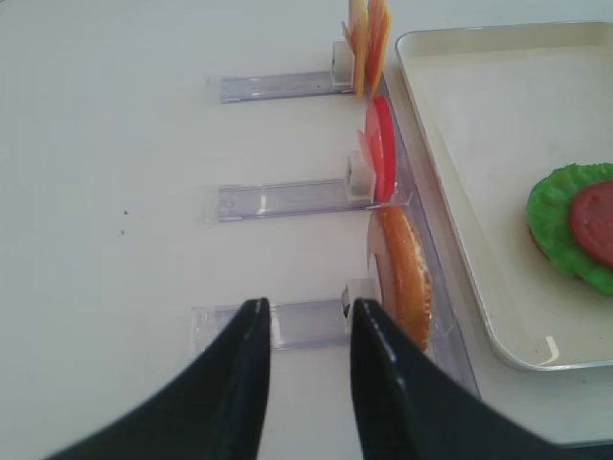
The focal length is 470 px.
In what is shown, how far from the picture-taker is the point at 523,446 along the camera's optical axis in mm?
61

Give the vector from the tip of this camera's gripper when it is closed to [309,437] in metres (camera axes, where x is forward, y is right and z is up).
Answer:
(0.167, 0.000, -0.112)

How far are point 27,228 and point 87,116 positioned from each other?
134 mm

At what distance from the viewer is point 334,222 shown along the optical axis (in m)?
0.385

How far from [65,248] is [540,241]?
1.188ft

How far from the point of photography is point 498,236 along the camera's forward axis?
0.373 meters

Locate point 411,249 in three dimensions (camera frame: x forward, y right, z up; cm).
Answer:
(25.2, 5.6, -2.2)

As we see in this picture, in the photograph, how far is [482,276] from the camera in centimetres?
35.2

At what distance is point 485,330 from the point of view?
32.4 centimetres

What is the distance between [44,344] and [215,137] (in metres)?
0.221

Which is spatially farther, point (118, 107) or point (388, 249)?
point (118, 107)

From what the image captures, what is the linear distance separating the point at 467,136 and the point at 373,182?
0.132 m

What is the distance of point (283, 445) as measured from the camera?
286 millimetres

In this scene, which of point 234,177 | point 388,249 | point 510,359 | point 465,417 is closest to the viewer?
point 465,417

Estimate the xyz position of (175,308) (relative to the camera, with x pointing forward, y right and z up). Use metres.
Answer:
(0.341, -0.095, -0.072)

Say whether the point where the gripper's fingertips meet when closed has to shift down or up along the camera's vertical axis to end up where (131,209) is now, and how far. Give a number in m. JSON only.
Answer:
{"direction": "up", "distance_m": 0.028}

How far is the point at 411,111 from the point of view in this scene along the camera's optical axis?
461 millimetres

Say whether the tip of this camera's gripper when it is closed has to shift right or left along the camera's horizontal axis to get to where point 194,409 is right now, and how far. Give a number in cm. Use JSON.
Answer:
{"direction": "left", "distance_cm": 1.8}

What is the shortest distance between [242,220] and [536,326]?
0.761ft

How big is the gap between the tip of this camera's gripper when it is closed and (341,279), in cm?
23.5

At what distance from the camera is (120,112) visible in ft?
1.538

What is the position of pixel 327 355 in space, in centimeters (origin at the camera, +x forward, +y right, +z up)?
(31.8, 1.3, -9.9)

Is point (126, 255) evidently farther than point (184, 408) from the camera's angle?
Yes

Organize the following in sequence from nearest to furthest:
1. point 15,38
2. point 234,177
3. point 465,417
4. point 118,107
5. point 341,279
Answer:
point 465,417, point 341,279, point 234,177, point 118,107, point 15,38

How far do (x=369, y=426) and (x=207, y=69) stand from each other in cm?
47.2

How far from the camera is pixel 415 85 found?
1.588 ft

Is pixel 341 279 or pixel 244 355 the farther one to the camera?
pixel 341 279
